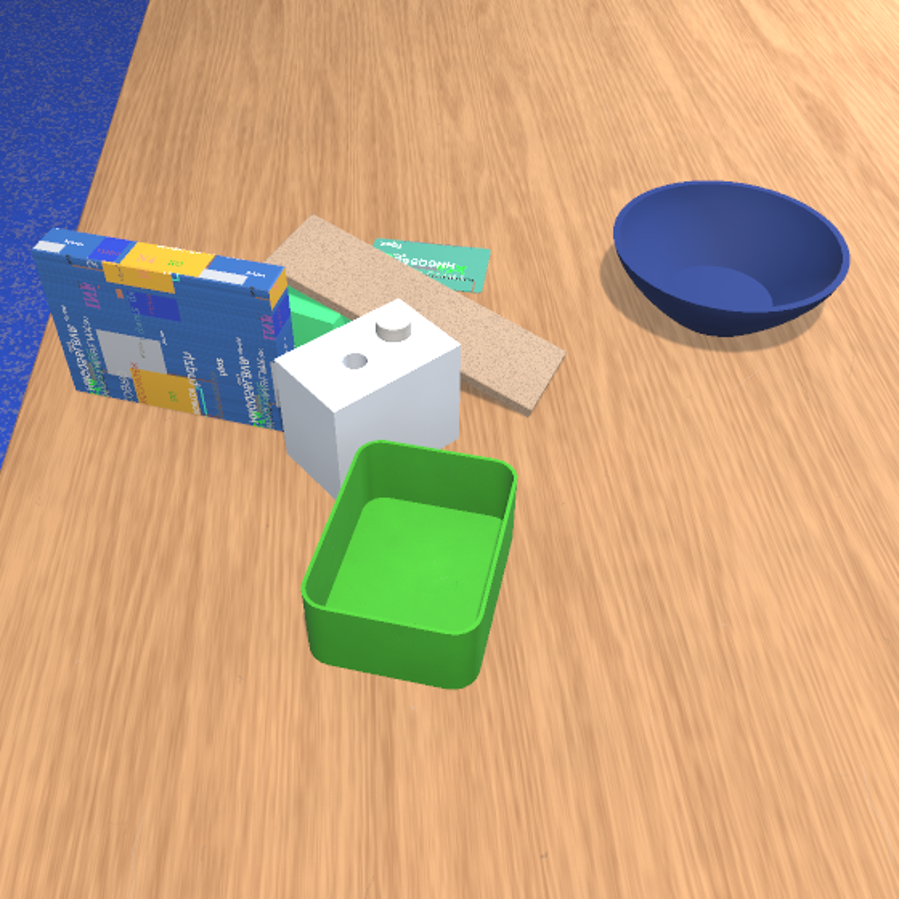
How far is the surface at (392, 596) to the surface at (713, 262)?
364 mm
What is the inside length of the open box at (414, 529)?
110 mm
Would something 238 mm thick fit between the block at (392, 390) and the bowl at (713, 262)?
no
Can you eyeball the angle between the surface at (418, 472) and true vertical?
0 deg
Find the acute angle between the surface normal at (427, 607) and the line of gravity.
0 deg
